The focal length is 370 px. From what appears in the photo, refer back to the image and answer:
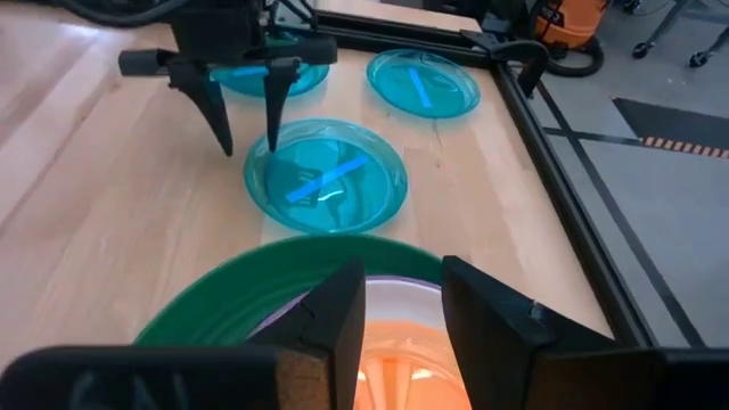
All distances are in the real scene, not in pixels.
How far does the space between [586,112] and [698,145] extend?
69.9 centimetres

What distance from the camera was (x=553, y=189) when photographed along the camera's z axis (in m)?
0.40

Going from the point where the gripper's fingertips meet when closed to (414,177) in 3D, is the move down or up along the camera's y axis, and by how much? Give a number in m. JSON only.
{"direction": "up", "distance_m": 0.050}

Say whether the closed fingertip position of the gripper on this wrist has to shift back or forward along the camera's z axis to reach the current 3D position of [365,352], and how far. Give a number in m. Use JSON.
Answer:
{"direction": "forward", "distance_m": 0.103}

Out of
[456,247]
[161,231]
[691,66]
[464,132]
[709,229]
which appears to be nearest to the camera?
[161,231]

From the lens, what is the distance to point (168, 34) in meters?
0.48

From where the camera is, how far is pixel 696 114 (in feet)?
8.12

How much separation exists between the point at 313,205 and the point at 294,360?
0.31 m

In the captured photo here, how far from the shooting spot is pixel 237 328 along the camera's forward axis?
0.22 m

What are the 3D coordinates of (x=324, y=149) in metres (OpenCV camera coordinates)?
(-0.043, -0.060, 0.390)

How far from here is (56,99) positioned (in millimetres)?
373

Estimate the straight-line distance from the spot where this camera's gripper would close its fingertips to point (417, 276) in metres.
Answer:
0.15

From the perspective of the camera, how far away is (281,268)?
0.777 feet

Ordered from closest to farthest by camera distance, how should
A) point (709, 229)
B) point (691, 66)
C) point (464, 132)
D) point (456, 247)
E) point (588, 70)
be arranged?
point (456, 247), point (464, 132), point (709, 229), point (588, 70), point (691, 66)

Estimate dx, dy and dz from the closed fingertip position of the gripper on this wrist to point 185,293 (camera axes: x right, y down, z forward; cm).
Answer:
(-11.1, 2.9, 9.6)

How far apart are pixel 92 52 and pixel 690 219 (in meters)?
2.34

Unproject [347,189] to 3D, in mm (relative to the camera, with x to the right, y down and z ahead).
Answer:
(-17, -17, 361)

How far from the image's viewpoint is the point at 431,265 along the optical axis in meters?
0.25

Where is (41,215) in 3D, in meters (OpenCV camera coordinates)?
(-0.256, 0.007, 0.289)

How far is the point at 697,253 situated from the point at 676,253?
0.12 m

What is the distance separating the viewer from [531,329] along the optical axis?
6.3 cm

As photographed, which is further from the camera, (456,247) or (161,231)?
(456,247)

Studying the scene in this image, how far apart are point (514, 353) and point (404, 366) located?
161 millimetres

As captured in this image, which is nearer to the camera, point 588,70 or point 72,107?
point 72,107

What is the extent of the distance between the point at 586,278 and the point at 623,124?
7.899 ft

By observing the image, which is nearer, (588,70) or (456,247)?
(456,247)

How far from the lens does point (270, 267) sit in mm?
234
